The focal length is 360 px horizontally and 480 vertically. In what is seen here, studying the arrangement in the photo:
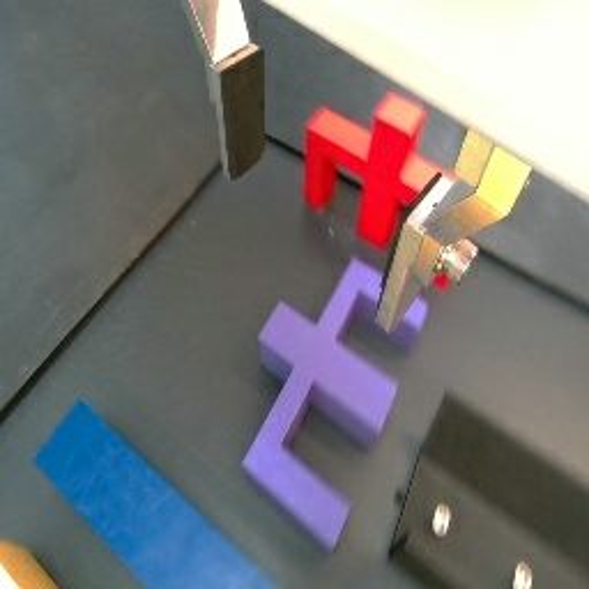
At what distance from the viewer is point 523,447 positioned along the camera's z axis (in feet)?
0.74

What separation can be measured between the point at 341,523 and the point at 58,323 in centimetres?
24.8

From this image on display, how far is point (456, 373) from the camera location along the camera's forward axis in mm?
291

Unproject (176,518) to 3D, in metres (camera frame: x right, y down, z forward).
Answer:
(-0.065, 0.096, 0.207)

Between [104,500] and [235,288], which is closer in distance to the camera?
[104,500]

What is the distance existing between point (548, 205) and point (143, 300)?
36.7 centimetres

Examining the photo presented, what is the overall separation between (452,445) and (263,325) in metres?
0.16

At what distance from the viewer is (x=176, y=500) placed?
0.695 ft

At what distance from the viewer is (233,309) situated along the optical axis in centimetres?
31.8

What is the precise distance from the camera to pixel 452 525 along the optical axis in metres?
0.23

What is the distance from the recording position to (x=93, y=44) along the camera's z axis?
31.4 cm

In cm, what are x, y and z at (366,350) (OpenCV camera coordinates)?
(6.6, 3.3, 30.0)

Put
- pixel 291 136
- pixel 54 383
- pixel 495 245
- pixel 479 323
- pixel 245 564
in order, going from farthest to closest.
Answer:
pixel 291 136 → pixel 495 245 → pixel 479 323 → pixel 54 383 → pixel 245 564

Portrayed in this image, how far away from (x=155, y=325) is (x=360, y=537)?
0.20m

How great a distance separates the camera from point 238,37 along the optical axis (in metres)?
0.14

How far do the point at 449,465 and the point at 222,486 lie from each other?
0.16m

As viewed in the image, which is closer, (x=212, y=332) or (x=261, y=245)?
(x=212, y=332)

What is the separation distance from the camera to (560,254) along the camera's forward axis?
1.042 feet

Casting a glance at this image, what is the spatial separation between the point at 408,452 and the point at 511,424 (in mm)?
84

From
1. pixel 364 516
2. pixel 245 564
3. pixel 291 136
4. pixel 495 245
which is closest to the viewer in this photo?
pixel 245 564

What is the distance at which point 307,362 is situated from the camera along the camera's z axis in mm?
261

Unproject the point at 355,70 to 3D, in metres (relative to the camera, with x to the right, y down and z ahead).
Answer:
(0.071, -0.179, 0.376)

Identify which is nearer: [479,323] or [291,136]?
[479,323]
